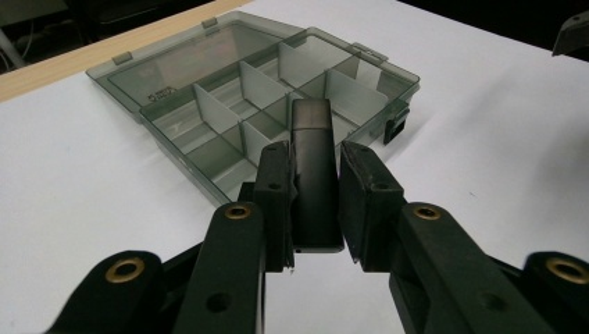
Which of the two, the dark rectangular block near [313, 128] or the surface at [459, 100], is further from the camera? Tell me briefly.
The surface at [459, 100] is deeper.
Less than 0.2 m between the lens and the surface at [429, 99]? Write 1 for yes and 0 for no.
0
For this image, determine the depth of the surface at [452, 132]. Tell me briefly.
Estimated at 0.276 m.
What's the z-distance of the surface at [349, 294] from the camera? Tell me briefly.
I'd estimate 0.183 m.
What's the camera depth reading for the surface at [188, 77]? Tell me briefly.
0.313 m from the camera.
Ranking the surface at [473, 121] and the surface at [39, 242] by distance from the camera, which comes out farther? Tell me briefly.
The more distant is the surface at [473, 121].
